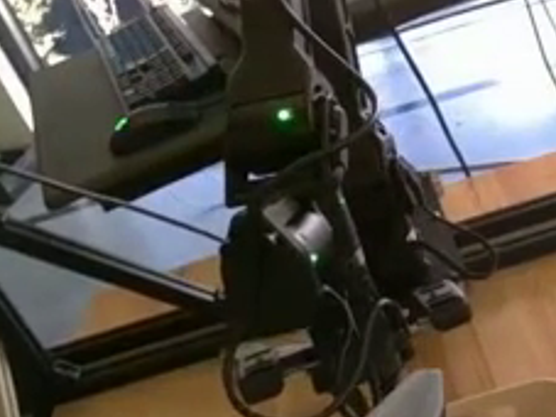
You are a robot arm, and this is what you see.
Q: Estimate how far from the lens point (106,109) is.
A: It's roughly 1.267 m from the lens.
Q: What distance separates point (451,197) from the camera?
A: Approximately 0.861 m.
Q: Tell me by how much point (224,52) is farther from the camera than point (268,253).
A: 0.758 m behind.
